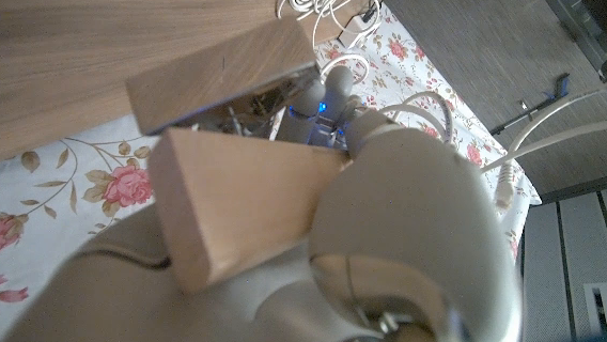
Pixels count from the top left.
Q1. Who's closer to the camera, the surface at (77, 66) or the surface at (406, 90)?
A1. the surface at (77, 66)

Q2. the surface at (442, 165) further than 4 cm from cam
A2. yes

Q3. Guess how far the surface at (188, 24) is from the lens.
A3. 31.1 cm

Q4. Can you tell me whether the surface at (99, 192) or the surface at (322, 1) is closer to the camera?
A4. the surface at (99, 192)

Q5. What depth would a depth sensor at the camera report for the surface at (29, 144)?
A5. 28.0 cm

